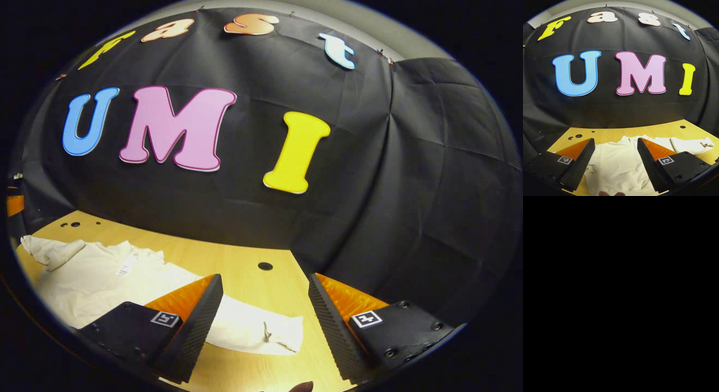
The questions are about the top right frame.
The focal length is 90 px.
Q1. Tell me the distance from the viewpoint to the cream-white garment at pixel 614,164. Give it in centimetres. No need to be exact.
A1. 28 centimetres

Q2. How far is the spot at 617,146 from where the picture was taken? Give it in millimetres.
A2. 424 millimetres

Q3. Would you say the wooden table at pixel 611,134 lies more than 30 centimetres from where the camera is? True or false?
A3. True

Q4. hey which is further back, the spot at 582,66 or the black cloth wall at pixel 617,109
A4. The black cloth wall at pixel 617,109

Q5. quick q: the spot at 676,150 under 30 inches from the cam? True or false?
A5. True

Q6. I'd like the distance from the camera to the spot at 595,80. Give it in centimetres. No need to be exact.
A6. 52 centimetres

